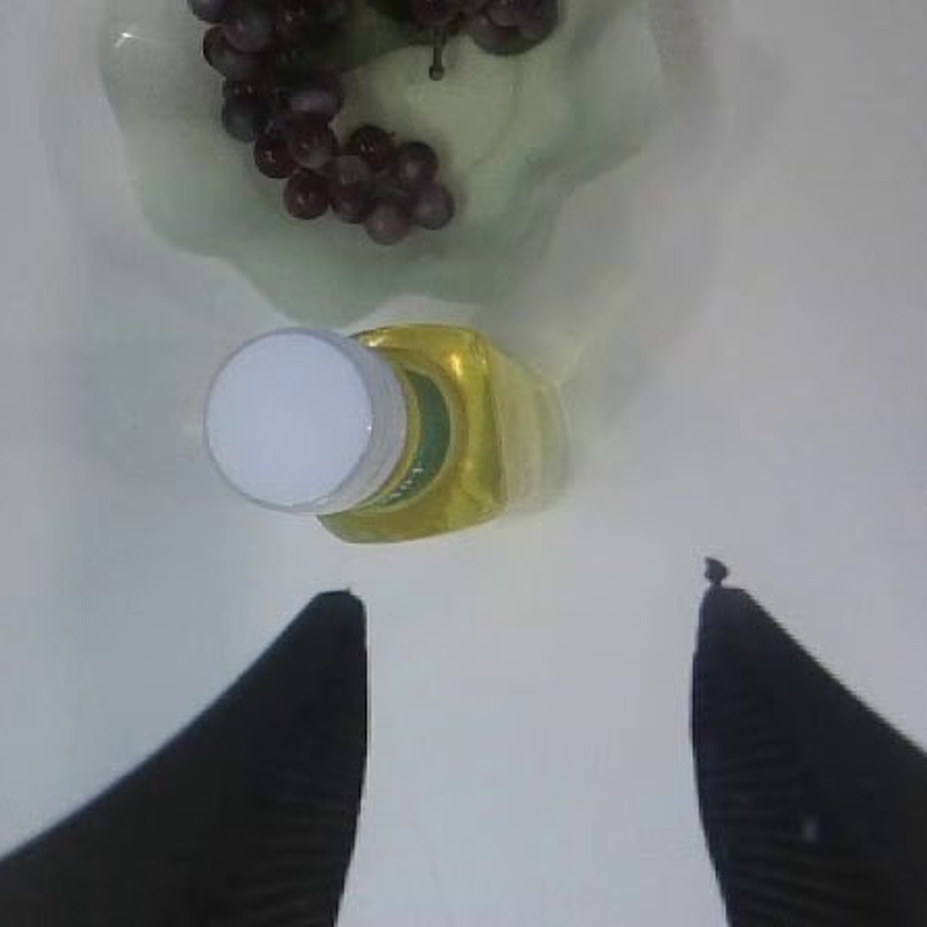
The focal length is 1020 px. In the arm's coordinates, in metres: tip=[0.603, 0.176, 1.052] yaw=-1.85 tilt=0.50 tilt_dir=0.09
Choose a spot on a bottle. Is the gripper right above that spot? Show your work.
Bottle: pixel (395, 434)
Going straight down, the gripper lands at: (658, 547)
Offset right in the image ≈ -0.047 m
Offset up in the image ≈ 0.033 m
Image right, in the arm's axes = (cos(yaw), sin(yaw)) = (cos(-1.85), sin(-1.85)) = (-0.276, -0.961)
Image up, in the arm's axes = (-sin(yaw), cos(yaw)) = (0.961, -0.276)
Move = offset right × image right + offset up × image up = -0.047 × (-0.276, -0.961) + 0.033 × (0.961, -0.276) = (0.045, 0.036) m
Goal = tip + move = (0.603, 0.176) + (0.045, 0.036) = (0.648, 0.212) m
Length of the move = √(0.045² + 0.036²) = 0.058 m
Lined up (within 0.02 m)? 0.058 ≥ 0.02, so no
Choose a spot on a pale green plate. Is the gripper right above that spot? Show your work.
Pale green plate: pixel (529, 127)
Going straight down, the gripper lands at: (658, 547)
Offset right in the image ≈ -0.052 m
Offset up in the image ≈ 0.172 m
Image right, in the arm's axes = (cos(yaw), sin(yaw)) = (cos(-1.85), sin(-1.85)) = (-0.276, -0.961)
Image up, in the arm's axes = (-sin(yaw), cos(yaw)) = (0.961, -0.276)
Move = offset right × image right + offset up × image up = -0.052 × (-0.276, -0.961) + 0.172 × (0.961, -0.276) = (0.180, 0.002) m
Goal = tip + move = (0.603, 0.176) + (0.180, 0.002) = (0.783, 0.178) m
Length of the move = √(0.180² + 0.002²) = 0.180 m
Lined up (within 0.02 m)? 0.180 ≥ 0.02, so no
